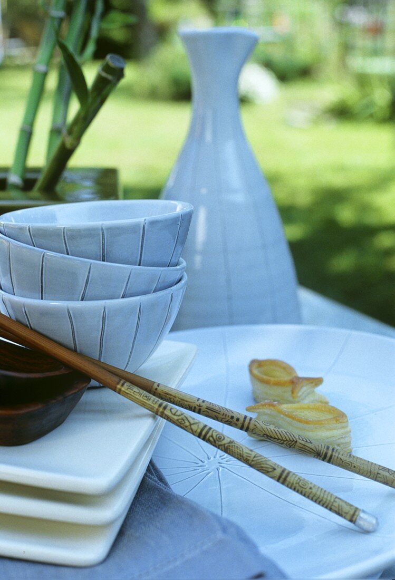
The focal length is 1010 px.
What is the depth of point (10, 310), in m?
0.639
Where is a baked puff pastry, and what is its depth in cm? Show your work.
Location: (308, 422)
Edges: (248, 406), (350, 433)
Apparent span = sqrt((350 - 248)^2 + (433 - 406)^2) = 106 px
Real span ≈ 7.1 cm
Distance = focal length * real span / apparent span = 1010 * 7.1 / 106 = 67.7 cm
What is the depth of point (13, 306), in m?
0.632
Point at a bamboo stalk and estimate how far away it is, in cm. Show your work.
Location: (80, 123)
Edges: (40, 193), (119, 56)
Apparent span = sqrt((119 - 40)^2 + (193 - 56)^2) = 158 px
Real span ≈ 13.2 cm
Distance = focal length * real span / apparent span = 1010 * 13.2 / 158 = 84.4 cm
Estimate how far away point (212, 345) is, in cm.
83.3
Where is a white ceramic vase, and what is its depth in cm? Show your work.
Location: (227, 199)
Edges: (208, 29), (243, 322)
Apparent span = sqrt((243 - 208)^2 + (322 - 29)^2) = 295 px
Real span ≈ 26.6 cm
Distance = focal length * real span / apparent span = 1010 * 26.6 / 295 = 91.1 cm
